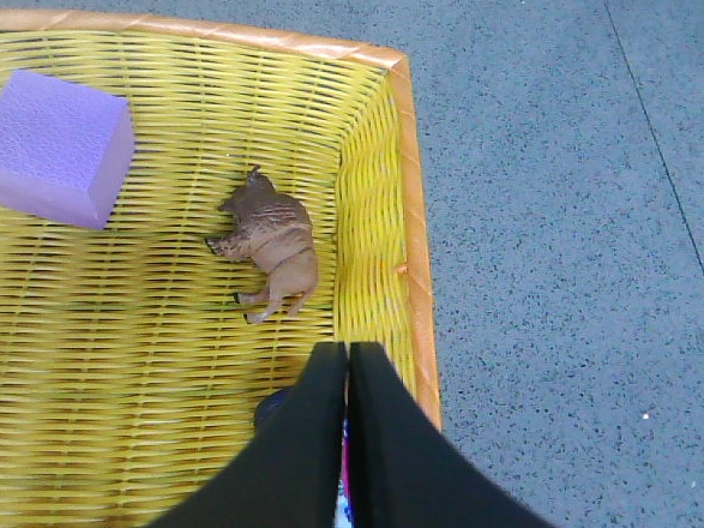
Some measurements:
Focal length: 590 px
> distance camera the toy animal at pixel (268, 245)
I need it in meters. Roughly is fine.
Roughly 0.35 m.
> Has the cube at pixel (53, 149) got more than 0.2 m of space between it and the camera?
Yes.
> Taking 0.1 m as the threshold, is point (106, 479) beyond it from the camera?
Yes.
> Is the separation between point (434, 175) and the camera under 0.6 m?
Yes.
